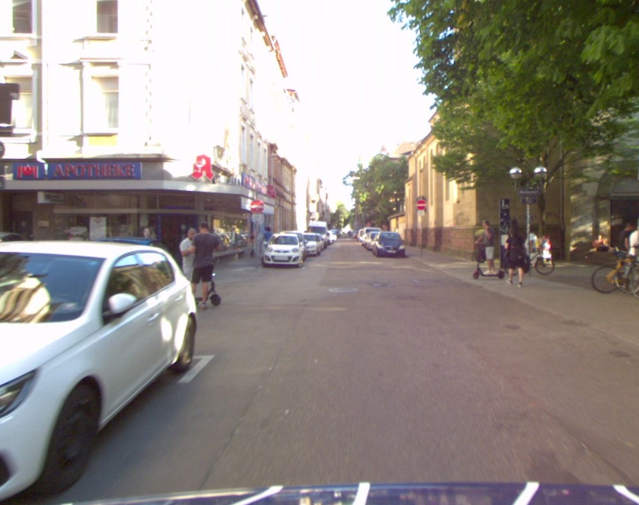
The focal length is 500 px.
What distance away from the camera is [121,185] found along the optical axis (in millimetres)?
17753

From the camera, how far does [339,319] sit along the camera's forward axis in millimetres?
9597

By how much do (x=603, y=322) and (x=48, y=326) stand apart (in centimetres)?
838

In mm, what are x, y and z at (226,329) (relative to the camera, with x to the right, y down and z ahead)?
(-1540, 1332, 8883)

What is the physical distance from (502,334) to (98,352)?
241 inches

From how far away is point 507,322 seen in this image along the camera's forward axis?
879 centimetres

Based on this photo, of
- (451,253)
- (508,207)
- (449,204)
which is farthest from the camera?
(449,204)

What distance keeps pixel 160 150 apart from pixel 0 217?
649 centimetres

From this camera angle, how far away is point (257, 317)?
392 inches

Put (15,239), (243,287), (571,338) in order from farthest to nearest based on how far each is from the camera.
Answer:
(15,239), (243,287), (571,338)

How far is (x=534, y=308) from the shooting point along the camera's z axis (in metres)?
10.1

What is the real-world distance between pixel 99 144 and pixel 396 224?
49.5 metres

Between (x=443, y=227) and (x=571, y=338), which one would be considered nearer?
(x=571, y=338)

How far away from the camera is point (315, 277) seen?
1802cm

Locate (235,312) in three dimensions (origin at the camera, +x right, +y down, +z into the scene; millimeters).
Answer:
(-1694, 1257, 10809)

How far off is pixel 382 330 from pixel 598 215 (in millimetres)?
18565

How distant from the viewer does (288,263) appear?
70.6 ft

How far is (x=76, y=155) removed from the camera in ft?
63.6

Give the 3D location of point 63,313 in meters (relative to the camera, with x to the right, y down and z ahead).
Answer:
(-2.63, 0.64, 5.51)

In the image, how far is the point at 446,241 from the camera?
3240 centimetres

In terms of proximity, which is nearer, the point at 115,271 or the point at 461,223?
the point at 115,271

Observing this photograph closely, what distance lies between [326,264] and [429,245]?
16251 millimetres

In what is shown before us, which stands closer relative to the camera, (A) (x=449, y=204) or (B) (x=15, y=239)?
(B) (x=15, y=239)
